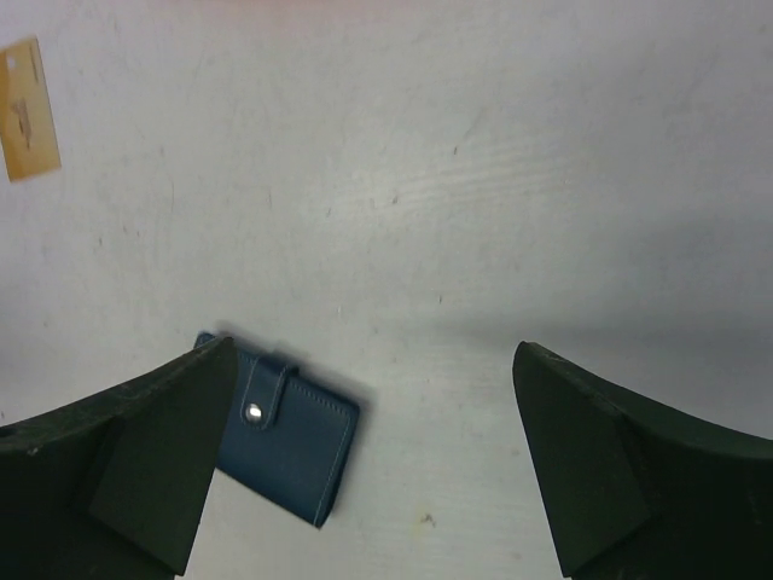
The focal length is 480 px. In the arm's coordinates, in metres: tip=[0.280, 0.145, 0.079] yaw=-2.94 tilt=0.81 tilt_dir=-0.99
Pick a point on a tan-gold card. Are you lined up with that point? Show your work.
Tan-gold card: at (28, 135)
Going straight down, the gripper lands at: (441, 306)
Error right in the picture ≈ -0.285 m
Error up in the picture ≈ 0.097 m
Picture right, in the arm's axes = (cos(yaw), sin(yaw)) = (cos(-2.94), sin(-2.94)) = (-0.980, -0.200)
Picture up, in the arm's axes = (-sin(yaw), cos(yaw)) = (0.200, -0.980)
Move = error right * picture right + error up * picture up = -0.285 * (-0.980, -0.200) + 0.097 * (0.200, -0.980) = (0.299, -0.038) m
New position = tip + move = (0.280, 0.145) + (0.299, -0.038) = (0.579, 0.107) m
Distance to move = sqrt(0.299^2 + (-0.038)^2) = 0.301 m
Lined up (within 0.02 m)? 0.301 >= 0.02, so no
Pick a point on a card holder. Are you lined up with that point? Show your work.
Card holder: at (288, 435)
Going straight down, the gripper lands at: (441, 306)
Error right in the picture ≈ -0.077 m
Error up in the picture ≈ -0.071 m
Picture right, in the arm's axes = (cos(yaw), sin(yaw)) = (cos(-2.94), sin(-2.94)) = (-0.980, -0.200)
Picture up, in the arm's axes = (-sin(yaw), cos(yaw)) = (0.200, -0.980)
Move = error right * picture right + error up * picture up = -0.077 * (-0.980, -0.200) + (-0.071) * (0.200, -0.980) = (0.061, 0.085) m
New position = tip + move = (0.280, 0.145) + (0.061, 0.085) = (0.341, 0.230) m
Distance to move = sqrt(0.061^2 + 0.085^2) = 0.105 m
Lined up (within 0.02 m)? 0.105 >= 0.02, so no
